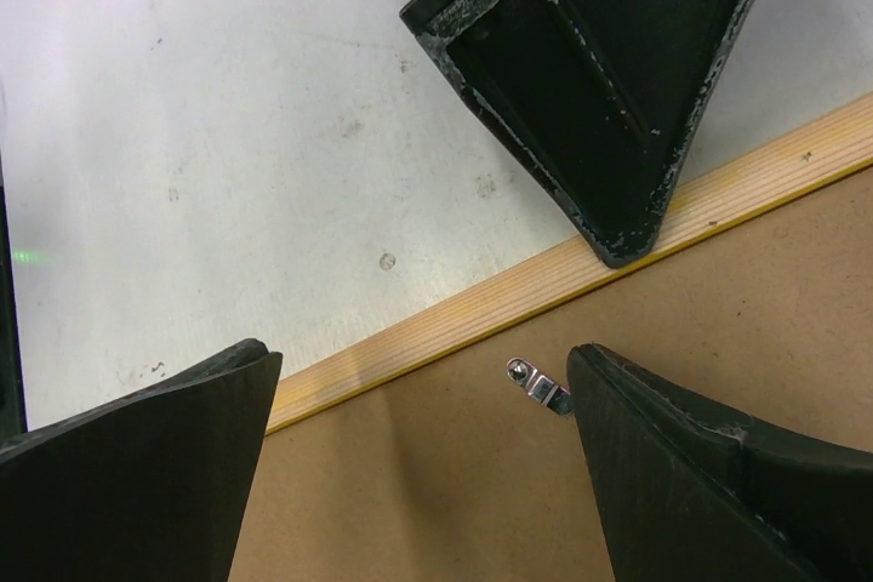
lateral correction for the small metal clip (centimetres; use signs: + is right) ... 3.7
